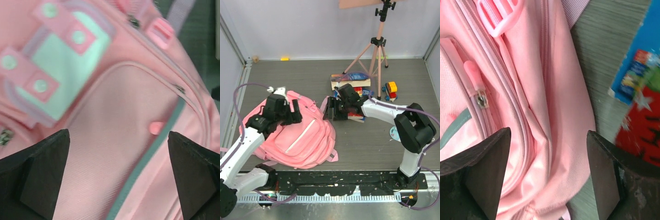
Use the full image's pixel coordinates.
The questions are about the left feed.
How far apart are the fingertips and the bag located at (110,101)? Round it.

~3 inches

